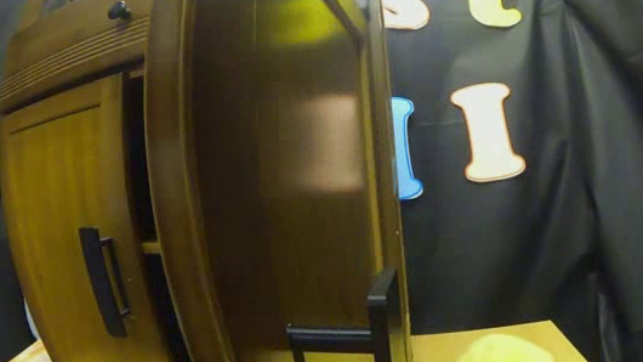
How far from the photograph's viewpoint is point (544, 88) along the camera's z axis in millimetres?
1014

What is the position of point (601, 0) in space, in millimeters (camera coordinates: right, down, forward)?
(690, -574, 726)

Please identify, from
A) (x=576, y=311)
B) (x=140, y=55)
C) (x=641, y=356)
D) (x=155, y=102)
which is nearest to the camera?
(x=155, y=102)

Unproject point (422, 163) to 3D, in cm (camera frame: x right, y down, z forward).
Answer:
(28.1, -5.8, 106.1)

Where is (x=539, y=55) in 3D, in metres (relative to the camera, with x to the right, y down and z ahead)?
(0.655, -0.470, 1.026)

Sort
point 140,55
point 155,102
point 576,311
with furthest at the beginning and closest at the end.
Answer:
point 576,311 → point 140,55 → point 155,102

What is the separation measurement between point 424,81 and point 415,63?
2.76 inches

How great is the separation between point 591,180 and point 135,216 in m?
1.025

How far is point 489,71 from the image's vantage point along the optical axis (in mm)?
1046

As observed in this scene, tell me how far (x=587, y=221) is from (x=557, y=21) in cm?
72.6

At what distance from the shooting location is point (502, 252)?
1.031 meters

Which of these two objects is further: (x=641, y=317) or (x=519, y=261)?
(x=519, y=261)

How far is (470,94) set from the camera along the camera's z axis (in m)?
1.049

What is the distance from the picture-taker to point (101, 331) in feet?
1.467

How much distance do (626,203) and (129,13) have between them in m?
1.051

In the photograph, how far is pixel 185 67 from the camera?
119 mm

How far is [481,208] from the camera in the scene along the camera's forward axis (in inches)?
40.93

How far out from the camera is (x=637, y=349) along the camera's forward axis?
0.629 meters

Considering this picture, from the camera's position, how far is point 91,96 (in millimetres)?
409

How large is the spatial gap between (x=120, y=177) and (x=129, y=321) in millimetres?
203

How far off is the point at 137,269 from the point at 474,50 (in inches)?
42.91

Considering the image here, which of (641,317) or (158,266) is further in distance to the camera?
(641,317)
